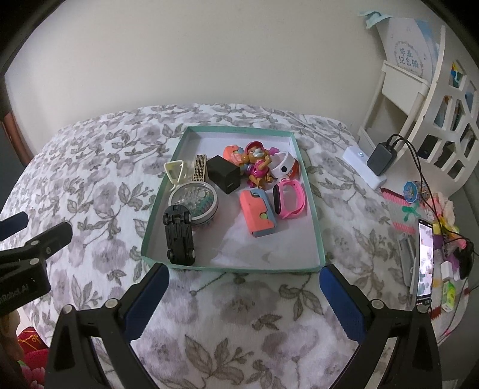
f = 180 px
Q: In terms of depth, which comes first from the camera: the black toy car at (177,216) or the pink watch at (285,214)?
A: the black toy car
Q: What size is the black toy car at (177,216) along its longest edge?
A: approx. 7.3 cm
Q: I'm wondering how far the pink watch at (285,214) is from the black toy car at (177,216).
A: approx. 14.5 cm
